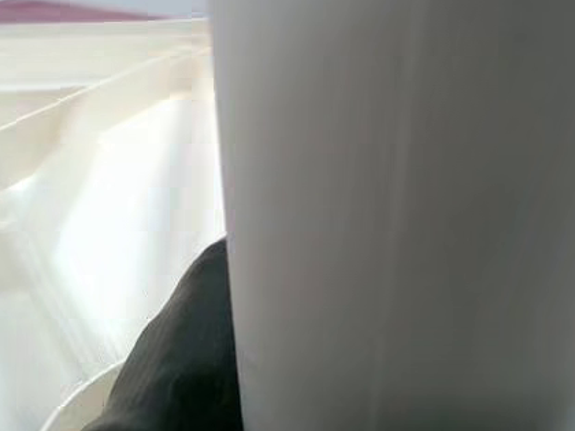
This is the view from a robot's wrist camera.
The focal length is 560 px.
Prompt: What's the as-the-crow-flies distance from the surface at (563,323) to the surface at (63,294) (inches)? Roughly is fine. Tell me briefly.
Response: About 8 inches.

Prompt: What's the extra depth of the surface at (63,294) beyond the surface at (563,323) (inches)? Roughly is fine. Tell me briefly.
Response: The gap is 7 inches.

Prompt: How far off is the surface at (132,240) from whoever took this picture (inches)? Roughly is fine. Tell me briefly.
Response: 10 inches or so.

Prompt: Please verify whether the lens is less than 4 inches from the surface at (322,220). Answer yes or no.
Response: Yes

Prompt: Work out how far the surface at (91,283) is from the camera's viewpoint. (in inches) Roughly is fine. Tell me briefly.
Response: It's roughly 9 inches from the lens.

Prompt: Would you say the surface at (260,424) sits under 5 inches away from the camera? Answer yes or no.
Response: Yes

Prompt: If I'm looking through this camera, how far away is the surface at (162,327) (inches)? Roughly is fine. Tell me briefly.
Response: About 3 inches.

